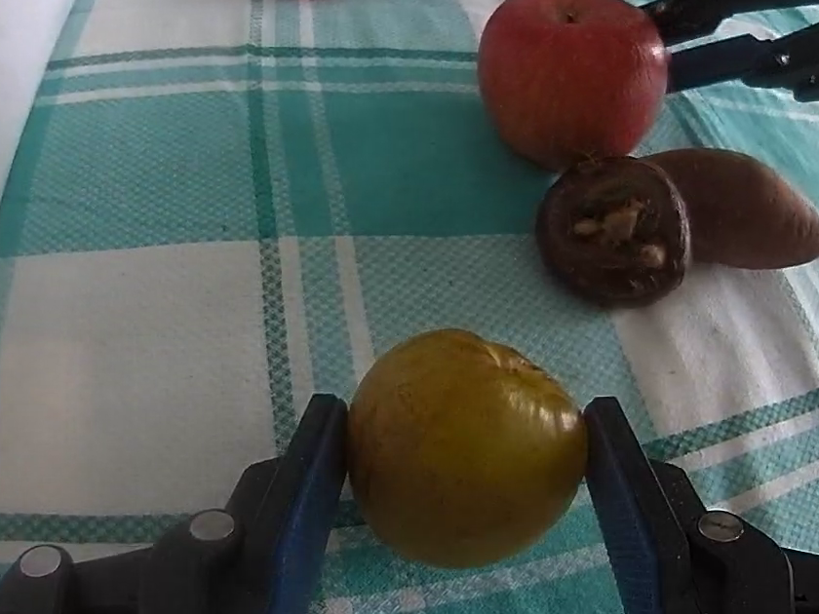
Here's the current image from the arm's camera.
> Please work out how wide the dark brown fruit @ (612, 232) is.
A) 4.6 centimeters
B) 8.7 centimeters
A) 4.6 centimeters
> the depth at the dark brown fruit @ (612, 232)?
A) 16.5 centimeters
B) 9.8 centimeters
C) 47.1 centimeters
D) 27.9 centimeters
A) 16.5 centimeters
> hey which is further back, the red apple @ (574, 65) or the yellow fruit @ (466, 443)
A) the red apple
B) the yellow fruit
A) the red apple
